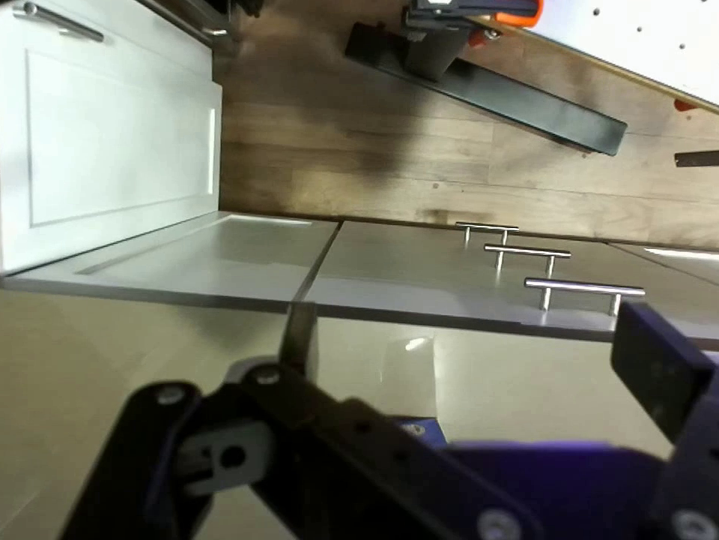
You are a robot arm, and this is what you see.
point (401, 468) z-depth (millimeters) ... 83
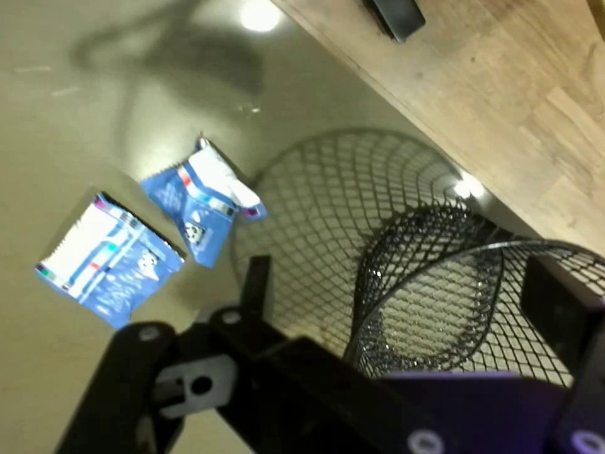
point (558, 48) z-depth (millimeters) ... 1234
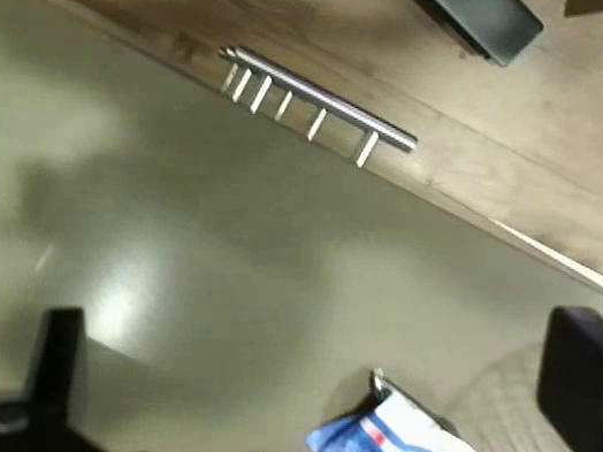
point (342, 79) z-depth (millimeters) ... 1392
